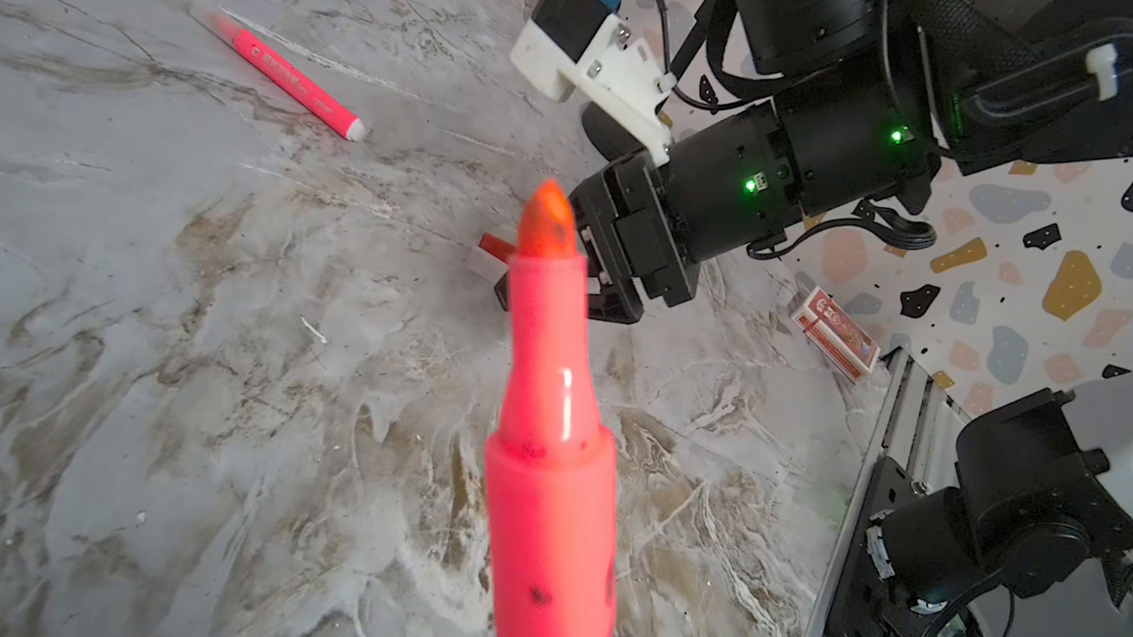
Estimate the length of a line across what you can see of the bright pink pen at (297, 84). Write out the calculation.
Physical span ≈ 14.6 cm
Endpoints: (193, 0), (362, 137)
Span in pixels = √((362 − 193)² + (137 − 0)²) = 218 px
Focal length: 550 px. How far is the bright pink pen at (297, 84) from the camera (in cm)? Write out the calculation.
Distance = focal length × physical span / span in pixels = 550 × 14.6 / 218 = 36.8 cm
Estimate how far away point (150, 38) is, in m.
0.34
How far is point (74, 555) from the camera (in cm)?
19.4
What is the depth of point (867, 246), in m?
0.62
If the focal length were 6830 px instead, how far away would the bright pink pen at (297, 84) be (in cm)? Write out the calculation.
Distance = focal length × physical span / span in pixels = 6830 × 14.6 / 218 = 457.4 cm
